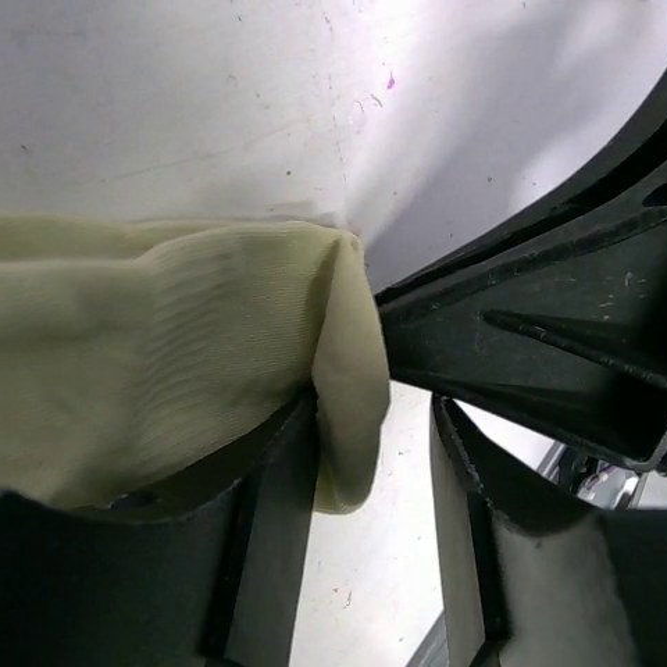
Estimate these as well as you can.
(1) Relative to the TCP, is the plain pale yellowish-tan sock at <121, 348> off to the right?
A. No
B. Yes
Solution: A
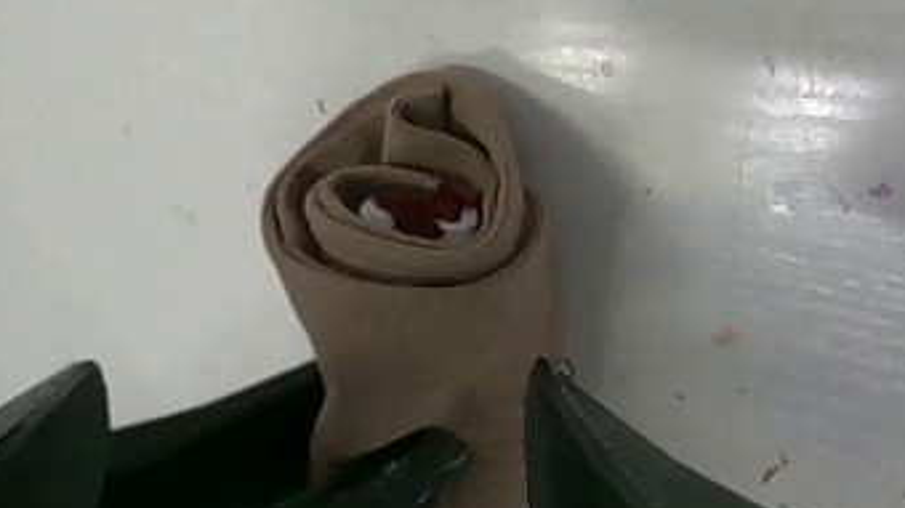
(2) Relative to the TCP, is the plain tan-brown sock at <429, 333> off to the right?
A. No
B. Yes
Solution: B
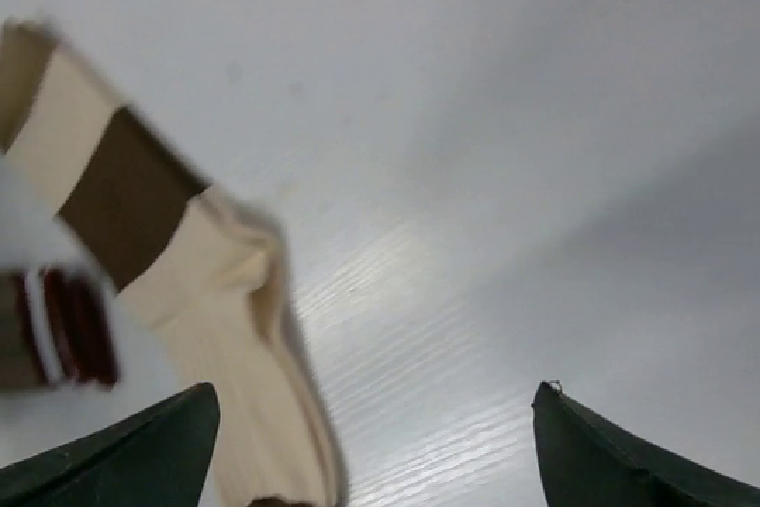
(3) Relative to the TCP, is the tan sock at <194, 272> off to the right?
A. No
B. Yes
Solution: A
